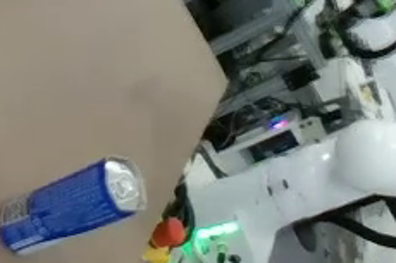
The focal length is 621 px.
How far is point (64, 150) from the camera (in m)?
0.65
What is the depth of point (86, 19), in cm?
78.3
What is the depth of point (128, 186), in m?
0.48
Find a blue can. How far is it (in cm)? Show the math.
Pixel: (71, 203)
Endpoints: (58, 180), (80, 234)
Apparent span = sqrt((80 - 58)**2 + (234 - 180)**2) = 58 px
Physical span ~ 4.7 cm
Depth = focal length * physical span / apparent span = 621 * 4.7 / 58 = 50.3 cm
